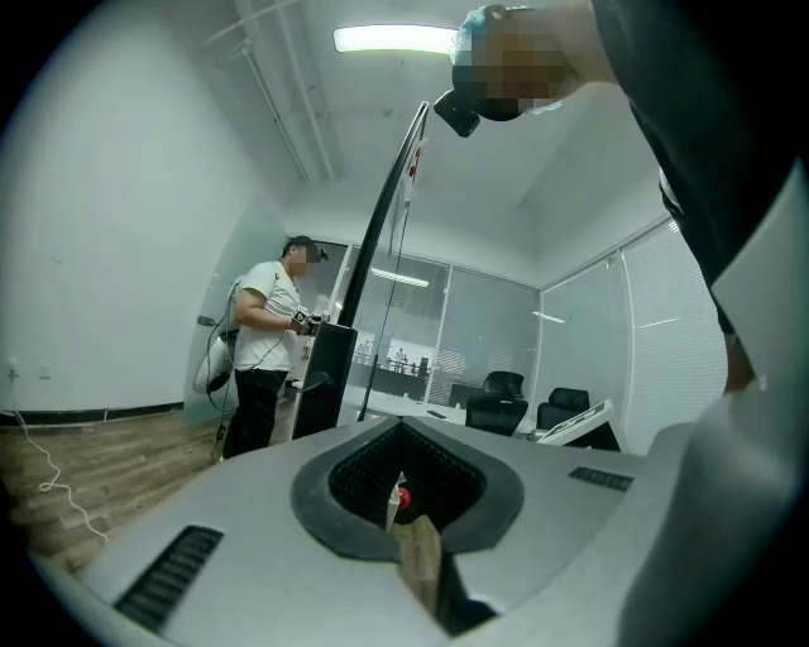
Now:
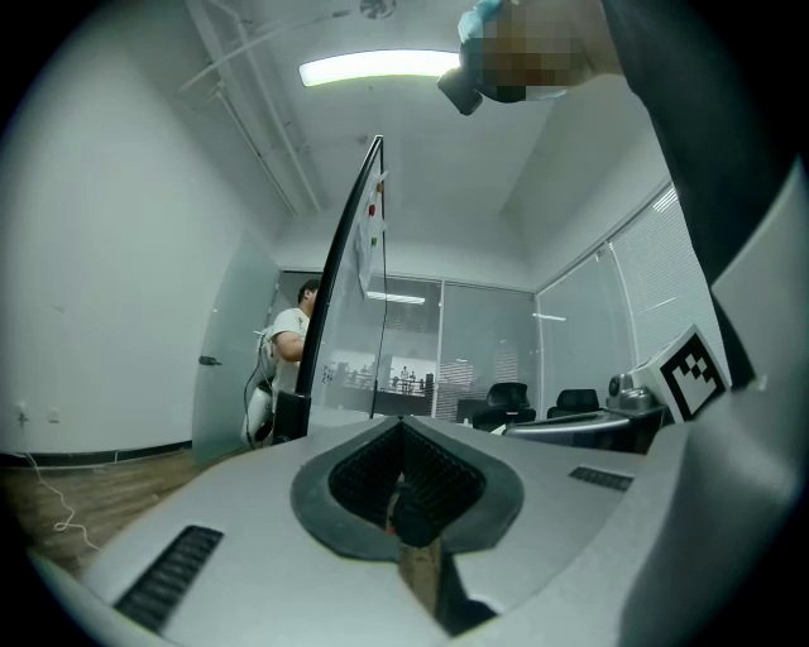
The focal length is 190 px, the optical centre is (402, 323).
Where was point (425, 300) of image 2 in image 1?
[429, 283]
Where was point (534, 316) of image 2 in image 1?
[535, 314]
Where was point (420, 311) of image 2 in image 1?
[422, 294]
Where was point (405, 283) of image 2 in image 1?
[412, 263]
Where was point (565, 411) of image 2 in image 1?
[557, 408]
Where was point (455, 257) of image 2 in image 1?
[466, 243]
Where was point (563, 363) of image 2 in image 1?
[558, 363]
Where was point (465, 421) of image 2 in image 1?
[457, 406]
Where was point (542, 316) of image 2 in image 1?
[544, 316]
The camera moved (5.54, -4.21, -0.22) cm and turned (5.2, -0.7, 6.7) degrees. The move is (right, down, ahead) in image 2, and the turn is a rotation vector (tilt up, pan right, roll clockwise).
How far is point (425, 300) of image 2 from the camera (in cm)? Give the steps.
Match in image 1: (429, 283)
Lens distortion: small
Corrected for the turn = (429, 283) rotated by (-5.2, 0.7, -6.7) degrees = (427, 298)
Shift in x = 427 − 425 = 2 px, too small to triangulate
Depth ≈ 225.3 cm
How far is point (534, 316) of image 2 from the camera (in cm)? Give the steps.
Match in image 1: (535, 314)
Lens distortion: too large to triangulate
Depth ≈ 219.4 cm
